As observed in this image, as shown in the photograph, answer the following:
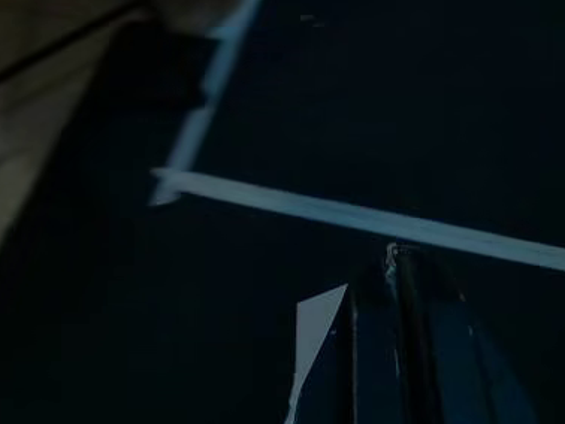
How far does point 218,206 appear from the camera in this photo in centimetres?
86.2

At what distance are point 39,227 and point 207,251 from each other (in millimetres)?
233

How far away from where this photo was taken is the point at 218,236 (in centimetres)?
84.2

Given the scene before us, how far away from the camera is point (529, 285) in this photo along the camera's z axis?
30.52 inches

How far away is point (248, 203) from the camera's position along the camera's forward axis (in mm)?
860

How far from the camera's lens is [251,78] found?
96.3 centimetres

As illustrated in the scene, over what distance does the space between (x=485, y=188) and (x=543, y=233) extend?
102 mm

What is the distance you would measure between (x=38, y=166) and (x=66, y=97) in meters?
0.126

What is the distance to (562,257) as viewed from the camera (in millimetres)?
789

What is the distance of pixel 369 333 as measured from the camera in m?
0.078

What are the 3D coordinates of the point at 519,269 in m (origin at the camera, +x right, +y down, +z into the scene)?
(0.318, 0.078, 0.785)

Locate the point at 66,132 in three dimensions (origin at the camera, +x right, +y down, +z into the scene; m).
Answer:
(-0.319, -0.120, 0.937)

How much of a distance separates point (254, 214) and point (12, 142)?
38.3 cm

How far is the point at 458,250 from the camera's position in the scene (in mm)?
803

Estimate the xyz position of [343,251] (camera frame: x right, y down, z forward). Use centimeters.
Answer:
(8.3, 5.3, 81.5)

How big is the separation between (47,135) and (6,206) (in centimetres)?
12.4

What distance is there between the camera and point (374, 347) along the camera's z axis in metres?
0.076
